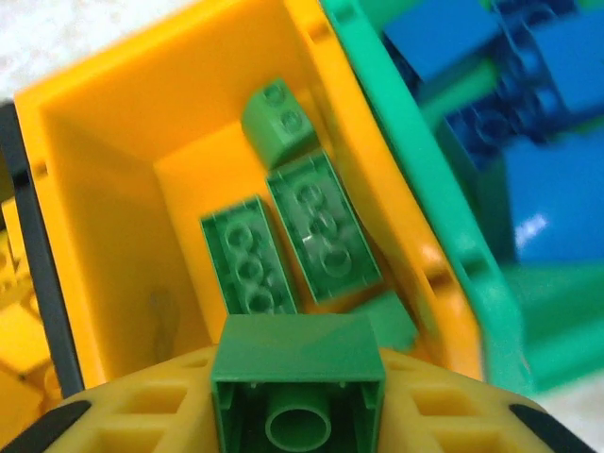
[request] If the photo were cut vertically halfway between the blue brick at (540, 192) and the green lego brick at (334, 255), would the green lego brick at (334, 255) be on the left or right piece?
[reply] left
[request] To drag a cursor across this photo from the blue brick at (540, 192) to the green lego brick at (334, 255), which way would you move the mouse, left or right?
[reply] left
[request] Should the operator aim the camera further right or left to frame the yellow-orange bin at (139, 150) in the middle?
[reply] left
